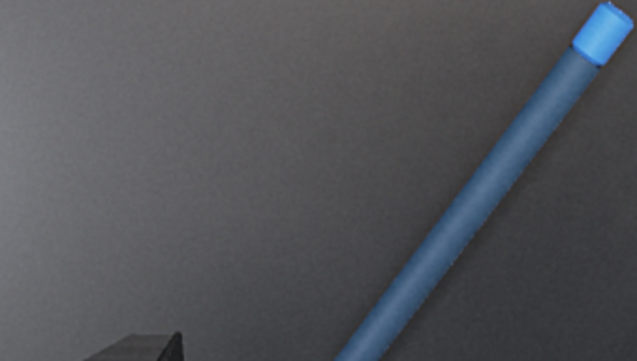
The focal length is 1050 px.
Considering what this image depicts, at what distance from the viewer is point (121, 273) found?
0.24 meters

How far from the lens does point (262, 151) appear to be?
22.7 centimetres

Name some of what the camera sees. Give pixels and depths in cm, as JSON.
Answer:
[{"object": "pen", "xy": [476, 200], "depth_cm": 21.6}]

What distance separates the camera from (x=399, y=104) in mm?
220

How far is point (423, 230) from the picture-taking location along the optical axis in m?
0.23

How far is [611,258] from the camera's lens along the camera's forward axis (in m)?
0.22

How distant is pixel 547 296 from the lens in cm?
22.9
